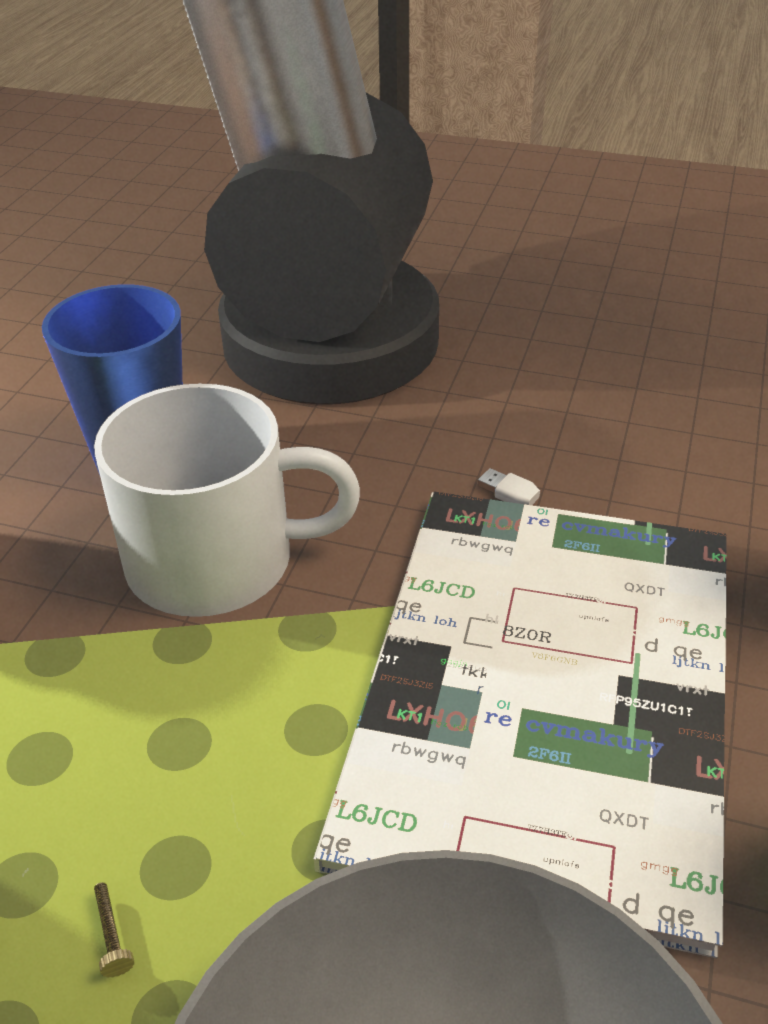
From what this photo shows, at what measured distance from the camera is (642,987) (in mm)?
351

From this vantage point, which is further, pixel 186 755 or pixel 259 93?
pixel 259 93

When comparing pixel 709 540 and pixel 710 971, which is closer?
pixel 710 971

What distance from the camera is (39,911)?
0.405m

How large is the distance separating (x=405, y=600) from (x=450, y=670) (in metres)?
0.047

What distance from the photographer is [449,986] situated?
14.68 inches

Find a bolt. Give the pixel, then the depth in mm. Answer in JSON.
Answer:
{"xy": [115, 955], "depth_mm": 380}

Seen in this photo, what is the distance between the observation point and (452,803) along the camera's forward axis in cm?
42.6

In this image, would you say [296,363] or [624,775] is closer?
[624,775]

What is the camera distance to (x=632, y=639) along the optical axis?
48.9 cm

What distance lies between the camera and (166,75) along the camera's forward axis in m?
3.047

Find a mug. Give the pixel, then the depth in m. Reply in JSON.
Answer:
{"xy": [214, 524], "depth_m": 0.482}

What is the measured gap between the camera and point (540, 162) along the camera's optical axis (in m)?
0.898

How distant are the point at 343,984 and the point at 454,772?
98 mm

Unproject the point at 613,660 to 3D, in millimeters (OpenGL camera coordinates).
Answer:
(102, -66, -480)

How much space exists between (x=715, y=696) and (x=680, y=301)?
34.9 cm

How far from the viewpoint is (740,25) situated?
3.293 metres

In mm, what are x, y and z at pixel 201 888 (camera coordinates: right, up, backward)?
(-69, -143, -411)

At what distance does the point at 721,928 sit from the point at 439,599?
7.44 inches
